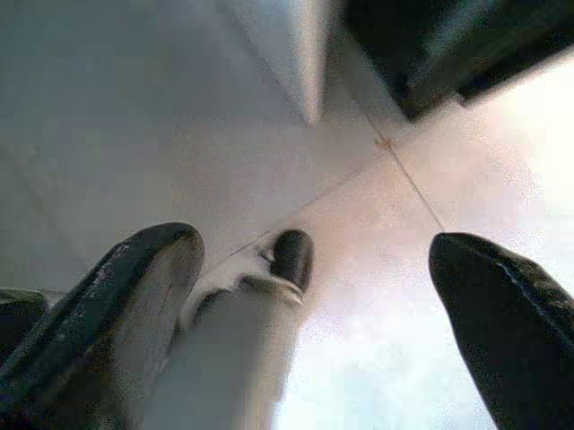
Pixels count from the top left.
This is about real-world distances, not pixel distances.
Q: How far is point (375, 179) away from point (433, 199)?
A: 101 millimetres
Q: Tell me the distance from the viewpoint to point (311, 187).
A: 593 millimetres
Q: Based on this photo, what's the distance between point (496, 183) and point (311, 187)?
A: 297 millimetres
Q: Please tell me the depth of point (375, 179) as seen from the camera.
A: 584 millimetres
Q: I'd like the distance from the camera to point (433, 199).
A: 587 millimetres
